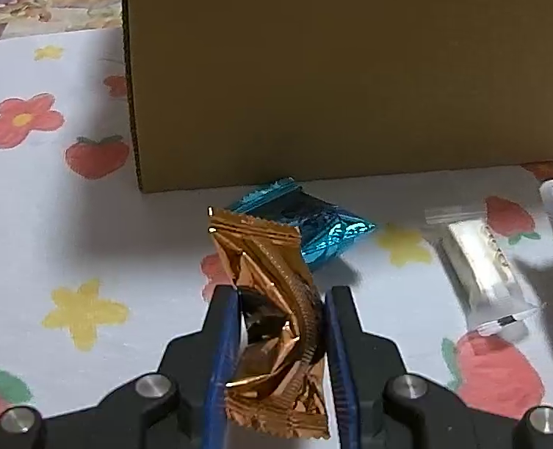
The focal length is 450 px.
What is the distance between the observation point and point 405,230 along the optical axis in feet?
0.686

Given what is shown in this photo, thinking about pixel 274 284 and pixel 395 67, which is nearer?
pixel 274 284

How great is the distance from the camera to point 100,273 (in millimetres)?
173

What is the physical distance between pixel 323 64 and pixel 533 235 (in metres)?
0.147

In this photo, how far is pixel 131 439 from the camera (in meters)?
0.064

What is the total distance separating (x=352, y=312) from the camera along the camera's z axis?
10.4 cm

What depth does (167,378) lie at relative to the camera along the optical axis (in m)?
0.078

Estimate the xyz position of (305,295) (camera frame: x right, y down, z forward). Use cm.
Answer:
(0.8, 1.9, 11.8)

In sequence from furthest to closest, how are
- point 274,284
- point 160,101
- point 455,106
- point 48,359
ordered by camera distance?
point 455,106 > point 160,101 > point 48,359 > point 274,284

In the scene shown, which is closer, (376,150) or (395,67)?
(395,67)

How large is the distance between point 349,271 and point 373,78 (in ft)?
0.270

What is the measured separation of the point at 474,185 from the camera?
23.9 centimetres

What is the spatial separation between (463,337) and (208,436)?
13.3 centimetres

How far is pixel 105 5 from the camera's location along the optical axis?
99.2cm

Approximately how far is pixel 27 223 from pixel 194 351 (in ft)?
0.448

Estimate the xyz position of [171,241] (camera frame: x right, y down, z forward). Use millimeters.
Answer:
(-45, 8, 189)

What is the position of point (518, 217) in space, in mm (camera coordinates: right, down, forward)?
(133, -2, 225)

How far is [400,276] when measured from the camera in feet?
0.621

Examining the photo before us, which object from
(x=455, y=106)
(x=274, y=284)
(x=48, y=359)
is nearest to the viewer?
(x=274, y=284)

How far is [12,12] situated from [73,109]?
0.942m

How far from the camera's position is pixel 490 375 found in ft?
0.521
